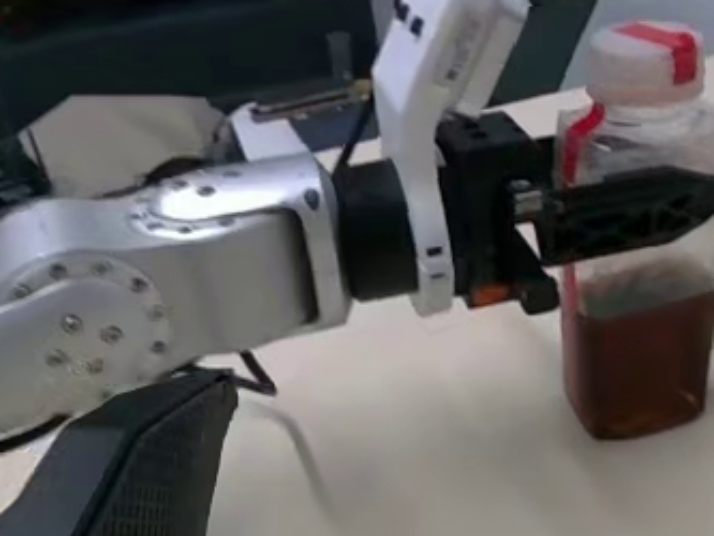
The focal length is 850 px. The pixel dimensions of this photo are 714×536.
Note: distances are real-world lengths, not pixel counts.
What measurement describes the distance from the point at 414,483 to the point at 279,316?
10.2 centimetres

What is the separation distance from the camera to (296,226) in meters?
0.275

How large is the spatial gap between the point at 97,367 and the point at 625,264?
0.186 meters

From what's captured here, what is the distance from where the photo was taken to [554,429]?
35.1 centimetres

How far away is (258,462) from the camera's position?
370 mm

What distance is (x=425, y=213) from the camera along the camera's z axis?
278mm

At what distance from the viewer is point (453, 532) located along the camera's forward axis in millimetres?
312

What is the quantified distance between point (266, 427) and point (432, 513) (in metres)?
0.100

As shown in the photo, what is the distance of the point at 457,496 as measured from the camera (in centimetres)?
32.9

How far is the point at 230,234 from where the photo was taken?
0.268 meters

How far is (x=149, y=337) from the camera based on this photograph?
26.5 centimetres

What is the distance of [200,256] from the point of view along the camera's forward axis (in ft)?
0.872

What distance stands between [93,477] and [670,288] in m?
0.281

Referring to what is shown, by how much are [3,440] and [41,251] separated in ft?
0.223

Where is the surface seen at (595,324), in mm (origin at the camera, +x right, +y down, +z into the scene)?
(92, 22, 321)

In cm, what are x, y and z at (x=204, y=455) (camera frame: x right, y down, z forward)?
(-1.6, 2.0, 9.1)

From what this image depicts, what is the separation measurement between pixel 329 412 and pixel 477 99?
0.174 metres

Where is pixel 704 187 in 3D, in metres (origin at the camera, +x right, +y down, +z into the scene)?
(0.123, -0.029, 0.292)
